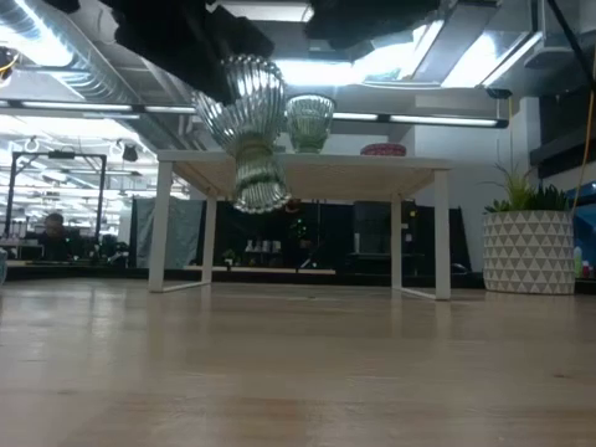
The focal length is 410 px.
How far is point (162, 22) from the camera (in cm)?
26.4
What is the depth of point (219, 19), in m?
0.280
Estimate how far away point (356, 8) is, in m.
0.271
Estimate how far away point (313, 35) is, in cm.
29.4
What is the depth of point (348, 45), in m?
0.377
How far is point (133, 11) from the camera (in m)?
0.247
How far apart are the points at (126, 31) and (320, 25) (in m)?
0.133
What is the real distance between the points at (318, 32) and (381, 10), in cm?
4.7
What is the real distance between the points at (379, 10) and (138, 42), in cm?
16.1
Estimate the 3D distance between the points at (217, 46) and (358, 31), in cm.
11.5
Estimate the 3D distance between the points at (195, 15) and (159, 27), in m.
0.025
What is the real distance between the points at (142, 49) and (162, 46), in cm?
1.3
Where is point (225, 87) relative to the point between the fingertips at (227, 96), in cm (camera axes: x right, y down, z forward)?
0.0, -0.3, -0.7
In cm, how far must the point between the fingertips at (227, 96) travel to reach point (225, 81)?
0.9
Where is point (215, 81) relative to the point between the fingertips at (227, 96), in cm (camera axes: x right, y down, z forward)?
-0.7, -0.8, -0.6
